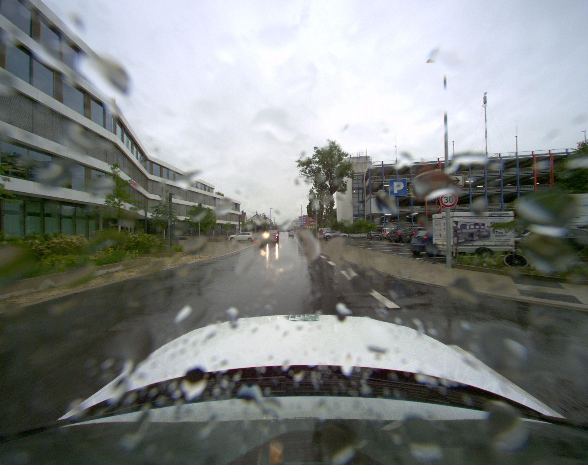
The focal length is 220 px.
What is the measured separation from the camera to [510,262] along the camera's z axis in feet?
25.2

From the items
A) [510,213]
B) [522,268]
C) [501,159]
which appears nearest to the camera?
[522,268]

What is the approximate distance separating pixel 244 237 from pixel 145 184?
3027 cm

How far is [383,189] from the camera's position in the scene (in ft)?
142

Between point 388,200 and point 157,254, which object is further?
point 388,200

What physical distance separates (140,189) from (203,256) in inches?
1484

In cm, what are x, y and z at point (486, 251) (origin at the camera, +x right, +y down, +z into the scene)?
(750, 81, 876)

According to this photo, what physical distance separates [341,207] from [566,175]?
3987cm

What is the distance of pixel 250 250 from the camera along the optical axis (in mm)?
32064

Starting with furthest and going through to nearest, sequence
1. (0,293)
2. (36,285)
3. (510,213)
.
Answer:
(510,213) > (36,285) > (0,293)

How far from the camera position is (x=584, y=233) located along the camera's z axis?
9765mm

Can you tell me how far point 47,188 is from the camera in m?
21.0

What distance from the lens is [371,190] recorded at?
4366cm

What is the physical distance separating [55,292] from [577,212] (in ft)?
63.3

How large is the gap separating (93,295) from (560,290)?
1337 centimetres

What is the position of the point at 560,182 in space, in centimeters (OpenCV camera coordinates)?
(4221, -765, 3535)

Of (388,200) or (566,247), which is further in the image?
(388,200)

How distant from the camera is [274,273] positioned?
8044 mm

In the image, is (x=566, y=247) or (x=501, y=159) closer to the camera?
(x=501, y=159)

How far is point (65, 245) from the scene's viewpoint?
9080 mm

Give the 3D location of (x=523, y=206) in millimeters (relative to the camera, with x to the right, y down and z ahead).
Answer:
(8113, -886, 7917)

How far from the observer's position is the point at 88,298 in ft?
23.8

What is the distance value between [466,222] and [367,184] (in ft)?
131
